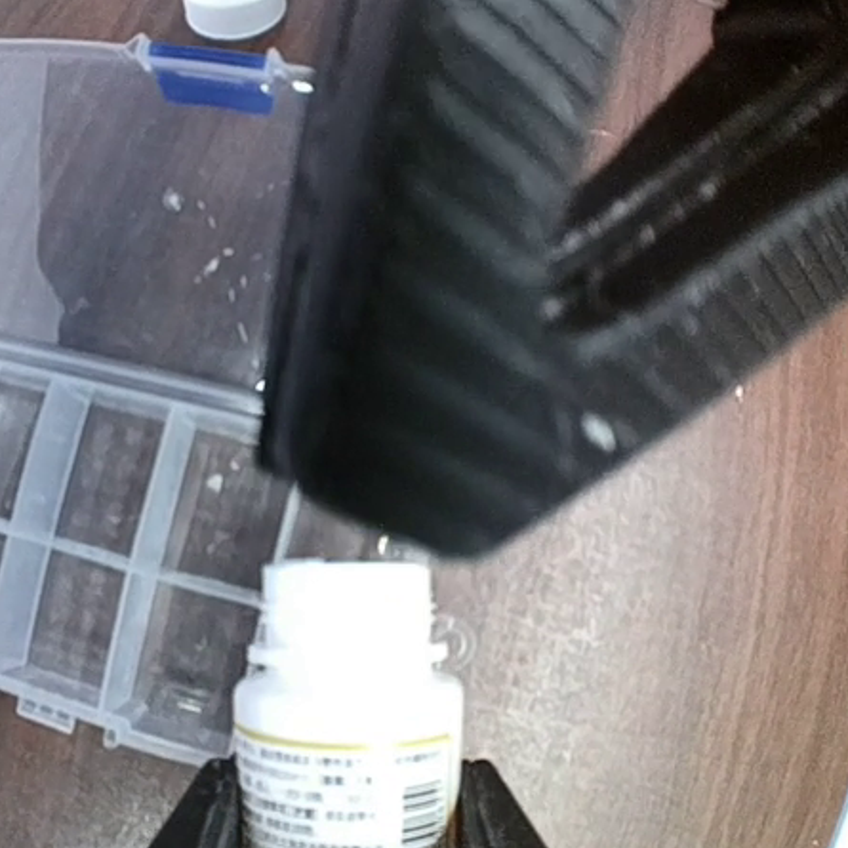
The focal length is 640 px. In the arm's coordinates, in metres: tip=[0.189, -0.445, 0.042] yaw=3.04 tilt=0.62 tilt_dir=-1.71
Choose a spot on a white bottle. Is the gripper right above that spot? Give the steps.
White bottle: at (347, 707)
Going straight down, the gripper lands at: (347, 794)
Error right in the image: about 0.000 m
Error up in the image: about 0.019 m
Image right, in the arm's axes = (cos(yaw), sin(yaw)) = (cos(3.04), sin(3.04)) = (-0.995, 0.101)
Image up, in the arm's axes = (-sin(yaw), cos(yaw)) = (-0.101, -0.995)
Move = error right * image right + error up * image up = 0.000 * (-0.995, 0.101) + 0.019 * (-0.101, -0.995) = (-0.002, -0.019) m
New position = tip + move = (0.189, -0.445) + (-0.002, -0.019) = (0.187, -0.464) m
Distance to move = sqrt((-0.002)^2 + (-0.019)^2) = 0.019 m
Lined up (within 0.02 m)? 0.019 < 0.02, so yes
